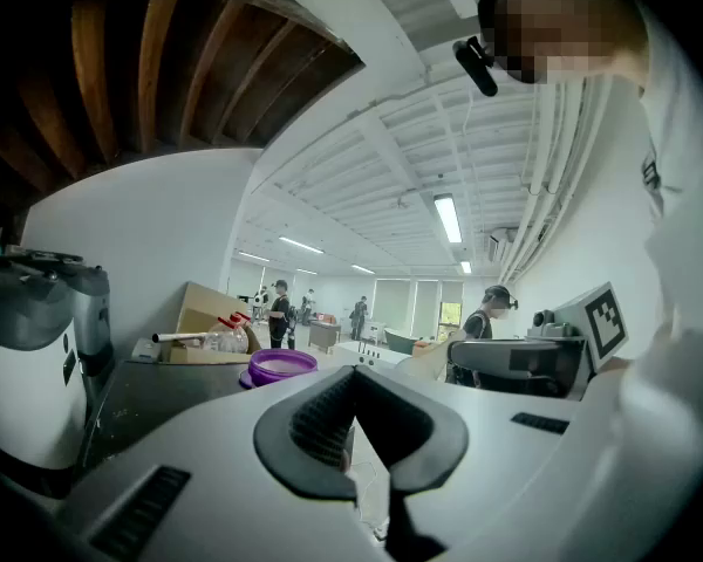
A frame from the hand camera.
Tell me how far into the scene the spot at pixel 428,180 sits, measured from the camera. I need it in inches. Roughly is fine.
Roughly 70 in

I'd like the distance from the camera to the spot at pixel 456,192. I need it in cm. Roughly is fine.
Roughly 171 cm

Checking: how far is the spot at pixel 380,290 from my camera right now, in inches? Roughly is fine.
Roughly 207 in

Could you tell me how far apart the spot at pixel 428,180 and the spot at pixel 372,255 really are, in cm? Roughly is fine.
Roughly 308 cm

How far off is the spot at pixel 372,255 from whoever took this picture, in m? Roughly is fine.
Roughly 4.80 m

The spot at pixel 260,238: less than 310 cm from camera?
No

